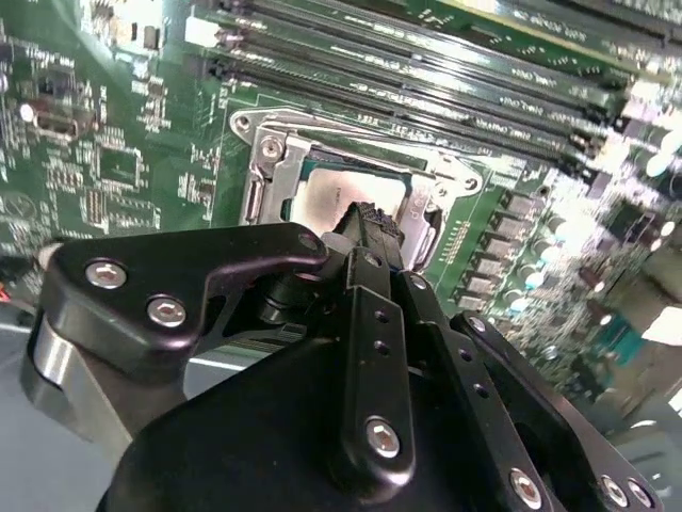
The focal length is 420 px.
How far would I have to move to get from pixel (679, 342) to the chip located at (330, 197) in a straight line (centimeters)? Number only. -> 16.6
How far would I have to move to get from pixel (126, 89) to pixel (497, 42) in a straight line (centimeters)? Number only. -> 13.0
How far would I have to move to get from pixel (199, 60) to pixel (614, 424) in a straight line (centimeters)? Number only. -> 25.1
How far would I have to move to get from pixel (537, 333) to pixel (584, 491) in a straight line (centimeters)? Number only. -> 15.4
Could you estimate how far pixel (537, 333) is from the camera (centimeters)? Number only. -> 22.0
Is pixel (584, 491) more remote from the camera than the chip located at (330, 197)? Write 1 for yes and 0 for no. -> 0
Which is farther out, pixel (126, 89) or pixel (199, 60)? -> pixel (126, 89)
